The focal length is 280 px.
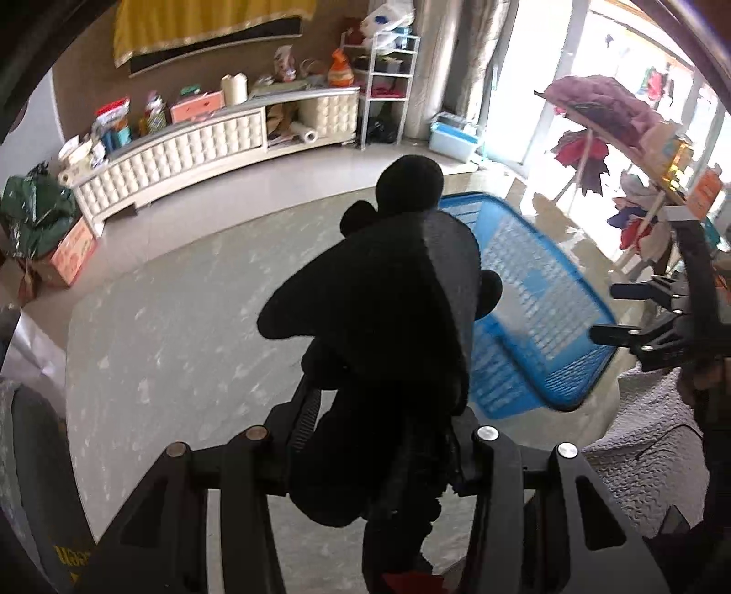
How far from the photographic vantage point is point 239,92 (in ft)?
3.179

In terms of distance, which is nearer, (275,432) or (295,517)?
(275,432)

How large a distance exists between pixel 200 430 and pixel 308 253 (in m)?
0.297

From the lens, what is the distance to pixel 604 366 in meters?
0.193

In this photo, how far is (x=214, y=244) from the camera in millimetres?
416

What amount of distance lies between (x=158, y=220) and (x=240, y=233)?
1.082m

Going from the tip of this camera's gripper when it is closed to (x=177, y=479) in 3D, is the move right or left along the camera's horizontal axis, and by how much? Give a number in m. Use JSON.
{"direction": "left", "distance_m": 0.051}

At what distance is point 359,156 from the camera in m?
1.541

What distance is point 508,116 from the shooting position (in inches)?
59.70

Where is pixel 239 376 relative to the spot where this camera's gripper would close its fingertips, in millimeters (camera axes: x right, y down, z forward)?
(-152, 49, 167)

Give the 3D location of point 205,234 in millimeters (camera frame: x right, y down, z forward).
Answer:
(-702, -306, 1031)

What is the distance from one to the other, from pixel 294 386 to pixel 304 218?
30.4 centimetres

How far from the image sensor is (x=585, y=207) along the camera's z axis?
137.2cm

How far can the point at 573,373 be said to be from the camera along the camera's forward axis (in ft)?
0.769

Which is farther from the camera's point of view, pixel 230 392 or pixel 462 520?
pixel 230 392

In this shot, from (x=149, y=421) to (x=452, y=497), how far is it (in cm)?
36.5

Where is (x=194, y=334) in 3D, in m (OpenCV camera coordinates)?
(-0.232, 0.039, 0.319)

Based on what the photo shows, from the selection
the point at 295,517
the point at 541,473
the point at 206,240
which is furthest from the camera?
the point at 206,240

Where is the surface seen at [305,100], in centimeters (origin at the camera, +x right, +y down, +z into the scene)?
(-38.3, -124.6, 133.4)

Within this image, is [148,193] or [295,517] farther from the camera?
[148,193]

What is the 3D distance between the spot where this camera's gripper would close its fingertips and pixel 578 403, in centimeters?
18.5

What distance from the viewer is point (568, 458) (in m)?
0.058

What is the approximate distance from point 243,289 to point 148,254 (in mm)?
992

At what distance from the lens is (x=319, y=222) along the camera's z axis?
46.9 cm

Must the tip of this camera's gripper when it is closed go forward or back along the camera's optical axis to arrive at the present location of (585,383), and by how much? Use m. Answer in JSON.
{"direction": "forward", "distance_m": 0.055}

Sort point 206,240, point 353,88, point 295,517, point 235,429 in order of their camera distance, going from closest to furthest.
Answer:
point 295,517, point 235,429, point 206,240, point 353,88

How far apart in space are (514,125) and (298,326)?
2237 mm
